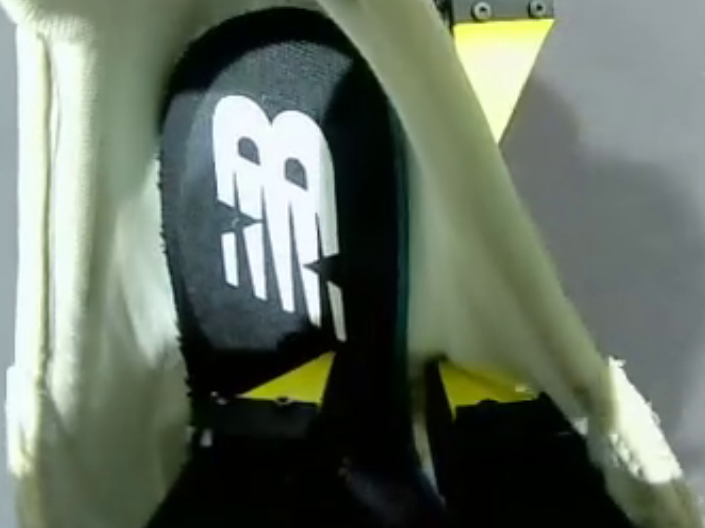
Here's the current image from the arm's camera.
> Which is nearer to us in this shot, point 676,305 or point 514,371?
point 514,371
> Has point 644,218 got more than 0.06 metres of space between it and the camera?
yes
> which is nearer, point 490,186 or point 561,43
point 490,186
